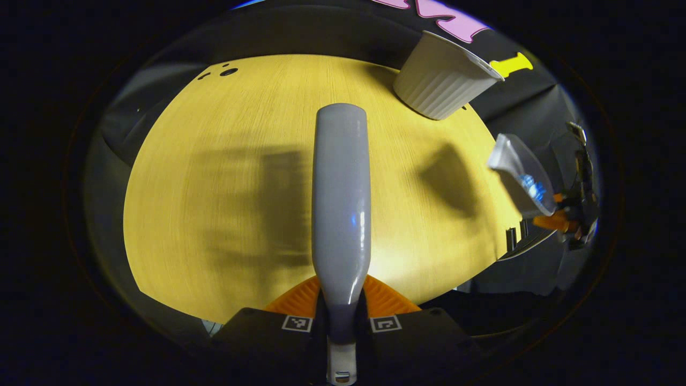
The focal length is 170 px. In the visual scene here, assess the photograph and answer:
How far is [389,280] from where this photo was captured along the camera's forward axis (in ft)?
0.677

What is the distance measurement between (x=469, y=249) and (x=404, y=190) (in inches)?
7.98

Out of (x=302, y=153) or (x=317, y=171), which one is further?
(x=302, y=153)

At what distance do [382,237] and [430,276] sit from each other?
121mm

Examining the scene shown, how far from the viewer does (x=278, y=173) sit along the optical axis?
20.7 cm

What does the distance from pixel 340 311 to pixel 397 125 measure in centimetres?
32.5

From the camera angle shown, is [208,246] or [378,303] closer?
[378,303]

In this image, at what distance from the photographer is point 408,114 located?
30.7 cm

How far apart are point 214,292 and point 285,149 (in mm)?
247

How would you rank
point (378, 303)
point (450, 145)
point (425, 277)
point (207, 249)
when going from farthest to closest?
point (450, 145)
point (425, 277)
point (207, 249)
point (378, 303)

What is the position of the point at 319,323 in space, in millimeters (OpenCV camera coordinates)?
(-12, 78, 68)

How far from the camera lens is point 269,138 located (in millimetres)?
213

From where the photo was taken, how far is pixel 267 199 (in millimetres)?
196

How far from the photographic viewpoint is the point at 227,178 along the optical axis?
0.616 ft

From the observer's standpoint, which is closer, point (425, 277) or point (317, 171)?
point (317, 171)

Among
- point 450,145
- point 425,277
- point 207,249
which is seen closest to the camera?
point 207,249

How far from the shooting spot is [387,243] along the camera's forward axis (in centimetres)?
21.8

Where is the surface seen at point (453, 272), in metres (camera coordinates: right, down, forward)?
(0.204, 0.157, 0.235)

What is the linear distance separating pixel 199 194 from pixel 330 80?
34.2cm

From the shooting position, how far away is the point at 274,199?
7.81 inches

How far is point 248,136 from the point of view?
205 mm

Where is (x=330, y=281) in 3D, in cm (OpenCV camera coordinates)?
(-0.7, 5.8, 9.2)

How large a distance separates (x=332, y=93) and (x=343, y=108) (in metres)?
0.225
